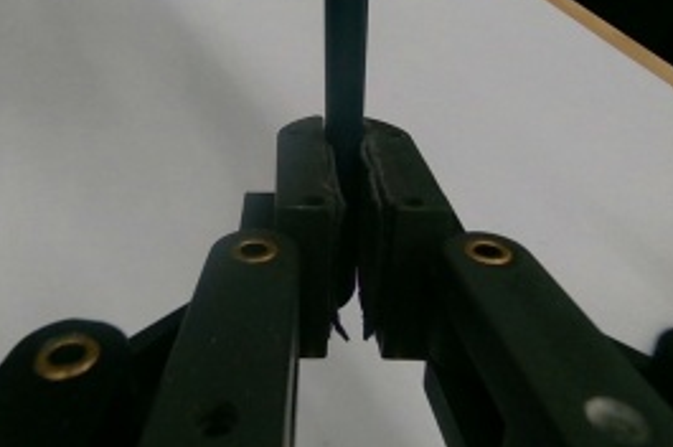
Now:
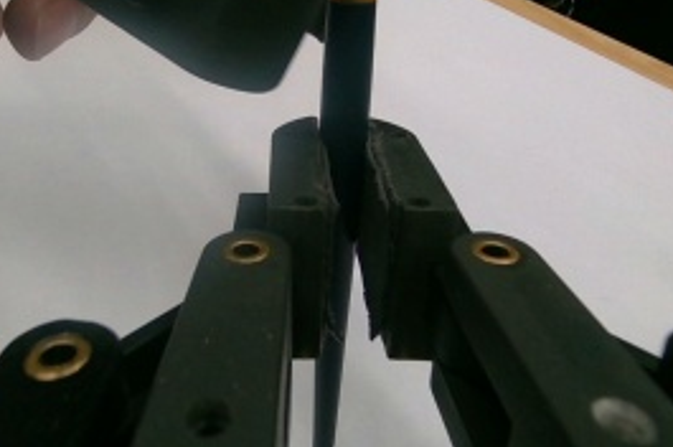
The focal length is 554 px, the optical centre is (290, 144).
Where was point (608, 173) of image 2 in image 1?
[566, 130]
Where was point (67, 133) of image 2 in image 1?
[1, 9]
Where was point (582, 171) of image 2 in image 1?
[542, 124]
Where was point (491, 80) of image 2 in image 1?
[464, 24]
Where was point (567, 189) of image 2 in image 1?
[525, 139]
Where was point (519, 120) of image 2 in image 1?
[486, 67]
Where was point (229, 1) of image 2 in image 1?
moved
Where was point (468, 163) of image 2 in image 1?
[431, 101]
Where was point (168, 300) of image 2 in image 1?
[96, 196]
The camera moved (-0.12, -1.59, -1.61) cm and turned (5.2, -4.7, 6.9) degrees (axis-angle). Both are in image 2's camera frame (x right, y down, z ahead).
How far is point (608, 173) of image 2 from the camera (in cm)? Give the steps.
Same point in image 1: (566, 130)
Lens distortion: small
Without the rotation = (566, 130) rotated by (-5.2, 4.7, -6.9) degrees = (624, 143)
Shift in y = 143 - 173 = -30 px
Pixels from centre = 143 - 144 = -1 px
Depth = (focal length * move down - pixels from centre * move ahead) / shift = (554 * (-1.59) - (-1) * (-1.61)) / (-30) = (-880.86 - 1.61) / (-30) = -882.47 / (-30) = 29.4 cm
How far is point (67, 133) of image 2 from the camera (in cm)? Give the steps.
Same point in image 1: (1, 9)
Lens distortion: small
Without the rotation = (1, 9) rotated by (-5.2, 4.7, -6.9) degrees = (50, 96)
Shift in y = 96 - 133 = -37 px
Pixels from centre = 96 - 144 = -48 px
Depth = (focal length * move down - pixels from centre * move ahead) / shift = (554 * (-1.59) - (-48) * (-1.61)) / (-37) = (-880.86 - 77.28) / (-37) = -958.14 / (-37) = 25.9 cm
